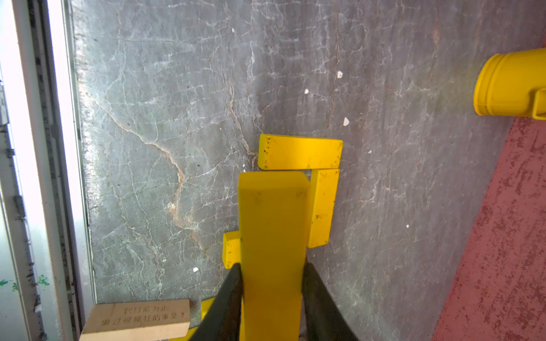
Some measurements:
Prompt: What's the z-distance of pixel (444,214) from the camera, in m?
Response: 0.389 m

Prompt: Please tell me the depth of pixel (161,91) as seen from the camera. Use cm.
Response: 14.1 cm

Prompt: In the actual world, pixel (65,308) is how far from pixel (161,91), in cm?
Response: 17.8 cm

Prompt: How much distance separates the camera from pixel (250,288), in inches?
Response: 3.5 in

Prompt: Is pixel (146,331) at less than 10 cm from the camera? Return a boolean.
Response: false

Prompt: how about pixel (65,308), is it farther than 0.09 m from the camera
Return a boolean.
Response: true

